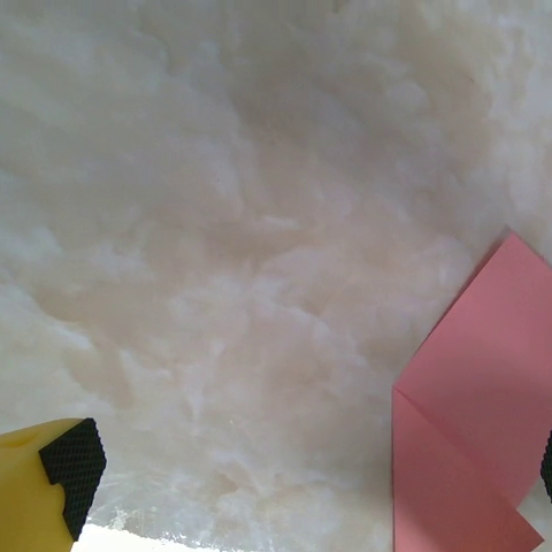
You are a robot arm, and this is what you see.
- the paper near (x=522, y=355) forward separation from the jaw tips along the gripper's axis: 13.6 centimetres
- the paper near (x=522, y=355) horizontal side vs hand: Right
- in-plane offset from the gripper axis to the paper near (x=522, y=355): 11.0 centimetres right, 7.4 centimetres down
